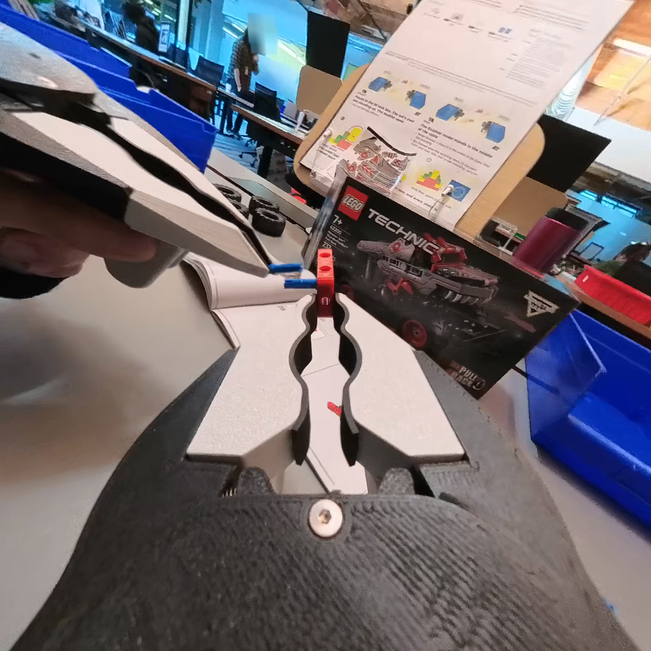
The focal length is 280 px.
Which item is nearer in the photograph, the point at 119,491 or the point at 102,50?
the point at 119,491

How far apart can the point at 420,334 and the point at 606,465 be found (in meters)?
0.201

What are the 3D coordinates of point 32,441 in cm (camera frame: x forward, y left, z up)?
(13.8, 14.2, -5.6)

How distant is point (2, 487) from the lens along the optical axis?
0.122 m

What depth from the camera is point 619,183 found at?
4.882 meters

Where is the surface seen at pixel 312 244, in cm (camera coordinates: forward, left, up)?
(40.1, 1.7, 11.6)

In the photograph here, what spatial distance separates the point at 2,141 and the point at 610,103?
290.61 inches

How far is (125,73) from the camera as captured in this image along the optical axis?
0.725 m

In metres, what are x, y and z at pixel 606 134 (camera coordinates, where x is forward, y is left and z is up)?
(4.826, -4.880, 3.321)

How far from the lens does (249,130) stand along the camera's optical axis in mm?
2146

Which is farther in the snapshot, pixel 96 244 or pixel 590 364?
pixel 590 364

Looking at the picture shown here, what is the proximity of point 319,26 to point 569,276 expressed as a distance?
6.586 feet

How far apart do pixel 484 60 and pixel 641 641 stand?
650 millimetres

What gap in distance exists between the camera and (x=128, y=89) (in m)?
0.511

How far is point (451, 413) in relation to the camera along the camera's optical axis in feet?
0.242

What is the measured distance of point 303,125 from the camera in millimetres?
2032

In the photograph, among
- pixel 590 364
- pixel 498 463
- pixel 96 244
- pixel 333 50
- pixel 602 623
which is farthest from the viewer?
pixel 333 50

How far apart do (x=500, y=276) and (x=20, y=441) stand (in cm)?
36.0

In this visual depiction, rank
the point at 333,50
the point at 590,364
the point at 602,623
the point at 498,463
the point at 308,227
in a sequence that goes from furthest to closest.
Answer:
the point at 333,50 → the point at 308,227 → the point at 590,364 → the point at 498,463 → the point at 602,623

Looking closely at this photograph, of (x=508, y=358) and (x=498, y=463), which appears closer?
(x=498, y=463)

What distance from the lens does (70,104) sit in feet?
0.407

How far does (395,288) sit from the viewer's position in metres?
0.330

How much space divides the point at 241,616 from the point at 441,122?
0.556 meters
